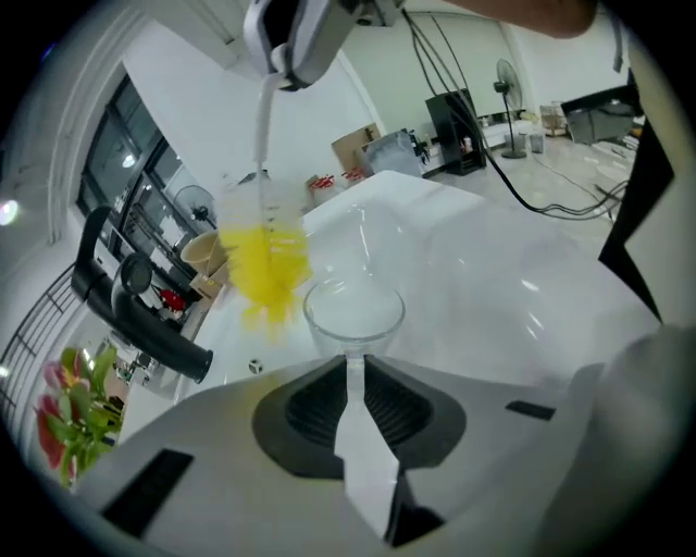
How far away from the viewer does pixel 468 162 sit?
1.720 metres

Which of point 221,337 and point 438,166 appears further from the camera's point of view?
point 438,166

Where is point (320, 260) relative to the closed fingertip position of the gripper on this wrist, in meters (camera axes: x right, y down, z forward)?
(-0.057, -0.079, 0.150)

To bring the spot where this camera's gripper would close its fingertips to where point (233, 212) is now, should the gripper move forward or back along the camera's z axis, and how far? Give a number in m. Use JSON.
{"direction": "back", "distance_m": 0.028}

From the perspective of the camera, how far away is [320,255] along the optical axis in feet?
0.852

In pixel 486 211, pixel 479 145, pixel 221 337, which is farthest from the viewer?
pixel 479 145

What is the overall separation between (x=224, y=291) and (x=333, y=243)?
229 millimetres

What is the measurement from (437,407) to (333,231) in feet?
0.794

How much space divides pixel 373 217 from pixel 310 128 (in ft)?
7.129

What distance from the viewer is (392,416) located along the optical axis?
6.7cm

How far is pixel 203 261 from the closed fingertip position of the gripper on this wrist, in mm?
253

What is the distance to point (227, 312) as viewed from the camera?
0.684ft

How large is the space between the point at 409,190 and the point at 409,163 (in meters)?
1.893

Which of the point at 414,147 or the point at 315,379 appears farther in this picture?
the point at 414,147

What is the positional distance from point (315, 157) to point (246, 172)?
0.889m

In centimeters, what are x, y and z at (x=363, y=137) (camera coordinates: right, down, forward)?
(15.4, -169.3, 164.2)

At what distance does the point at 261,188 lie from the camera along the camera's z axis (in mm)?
81

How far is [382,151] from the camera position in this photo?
4.775 ft

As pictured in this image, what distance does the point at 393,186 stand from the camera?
0.731ft

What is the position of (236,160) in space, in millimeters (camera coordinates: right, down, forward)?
(-1400, -1425, 1516)

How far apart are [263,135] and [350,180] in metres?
1.662

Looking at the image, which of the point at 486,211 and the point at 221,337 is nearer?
the point at 486,211

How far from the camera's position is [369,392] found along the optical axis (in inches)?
3.75

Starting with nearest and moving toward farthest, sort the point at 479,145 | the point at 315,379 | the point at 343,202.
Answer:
the point at 315,379 < the point at 343,202 < the point at 479,145

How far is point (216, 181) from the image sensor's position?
158.3cm

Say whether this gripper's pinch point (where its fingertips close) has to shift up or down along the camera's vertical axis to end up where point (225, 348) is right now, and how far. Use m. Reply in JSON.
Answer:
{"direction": "down", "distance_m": 0.030}

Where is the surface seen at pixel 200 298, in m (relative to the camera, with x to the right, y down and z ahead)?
(-3.004, 0.439, 2.592)
